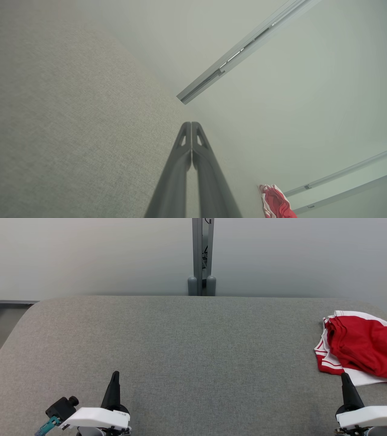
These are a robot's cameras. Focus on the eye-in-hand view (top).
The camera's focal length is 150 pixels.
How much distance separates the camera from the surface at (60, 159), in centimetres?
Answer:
Approximately 13.3 cm.
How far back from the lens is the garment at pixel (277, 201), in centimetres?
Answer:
Around 44.4 cm.
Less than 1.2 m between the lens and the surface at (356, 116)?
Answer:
Yep.
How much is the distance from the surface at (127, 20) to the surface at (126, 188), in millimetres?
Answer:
Roughly 620 mm.
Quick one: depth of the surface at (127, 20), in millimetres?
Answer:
Around 578 mm.
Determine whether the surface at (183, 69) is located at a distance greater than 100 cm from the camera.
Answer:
Nope.
